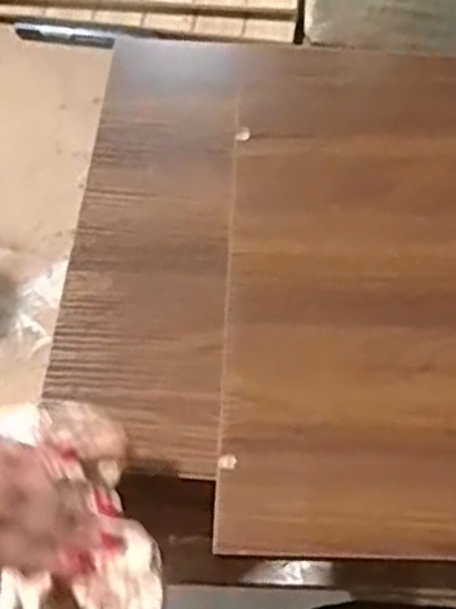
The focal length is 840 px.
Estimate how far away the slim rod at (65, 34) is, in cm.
74.3
